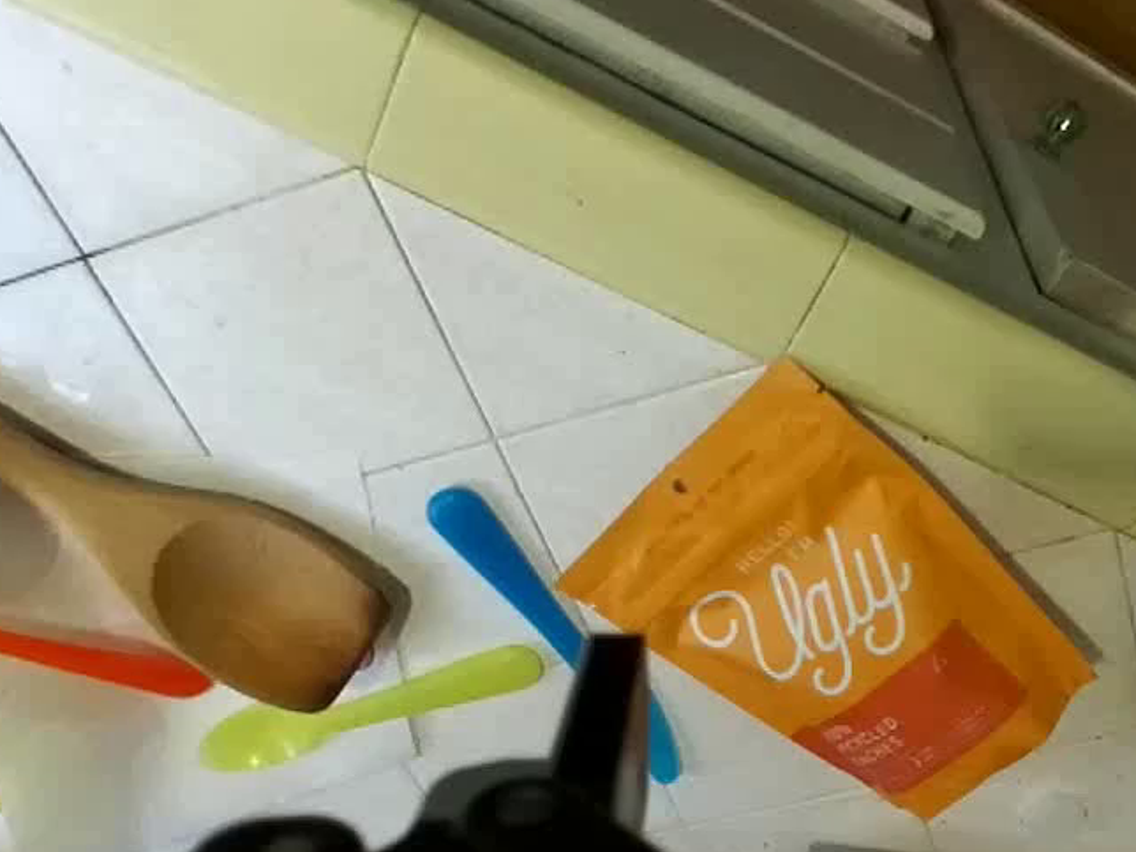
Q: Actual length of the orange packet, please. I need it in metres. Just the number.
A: 0.179
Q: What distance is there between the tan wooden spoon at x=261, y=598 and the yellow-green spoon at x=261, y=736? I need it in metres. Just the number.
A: 0.085
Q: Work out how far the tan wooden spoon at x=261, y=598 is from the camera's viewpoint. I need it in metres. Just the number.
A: 0.505
